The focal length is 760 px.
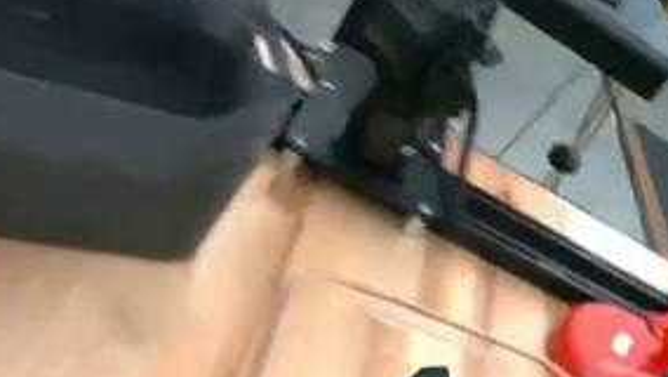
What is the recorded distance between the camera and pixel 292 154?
0.612 m

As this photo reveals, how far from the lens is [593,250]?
2.328 feet

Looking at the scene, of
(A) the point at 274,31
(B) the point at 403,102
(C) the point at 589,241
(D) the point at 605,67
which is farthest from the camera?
(D) the point at 605,67

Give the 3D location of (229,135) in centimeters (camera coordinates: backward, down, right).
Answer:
(-40.9, -2.6, -5.0)

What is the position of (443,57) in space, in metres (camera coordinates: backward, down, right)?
(-0.548, -0.092, 0.079)

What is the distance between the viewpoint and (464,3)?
531 millimetres

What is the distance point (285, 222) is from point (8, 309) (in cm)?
19.5

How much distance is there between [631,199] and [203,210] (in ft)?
10.044

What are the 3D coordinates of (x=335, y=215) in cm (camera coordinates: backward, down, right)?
(-57.8, 2.1, 0.3)

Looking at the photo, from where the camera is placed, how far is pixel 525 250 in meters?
0.636

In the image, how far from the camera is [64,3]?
487mm

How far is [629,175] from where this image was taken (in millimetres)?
3390

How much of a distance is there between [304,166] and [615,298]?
11.53 inches

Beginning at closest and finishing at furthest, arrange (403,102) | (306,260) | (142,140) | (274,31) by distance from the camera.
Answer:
(142,140), (274,31), (306,260), (403,102)

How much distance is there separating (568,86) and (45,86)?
3.368 metres

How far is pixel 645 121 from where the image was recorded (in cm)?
401.8

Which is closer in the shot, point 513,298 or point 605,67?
point 513,298

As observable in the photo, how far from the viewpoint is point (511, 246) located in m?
0.635

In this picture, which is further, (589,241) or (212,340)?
(589,241)

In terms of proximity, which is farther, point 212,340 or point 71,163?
point 212,340

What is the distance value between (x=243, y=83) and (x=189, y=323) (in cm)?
14.1

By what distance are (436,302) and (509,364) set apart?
69 millimetres

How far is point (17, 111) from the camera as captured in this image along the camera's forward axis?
1.230 ft
